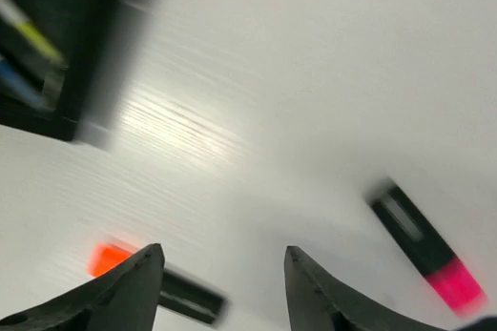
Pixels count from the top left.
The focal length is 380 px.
From where the picture was taken, the pink marker is about twenty-six centimetres away.
The side offset from the fingertips to the pink marker works out to thirteen centimetres right.
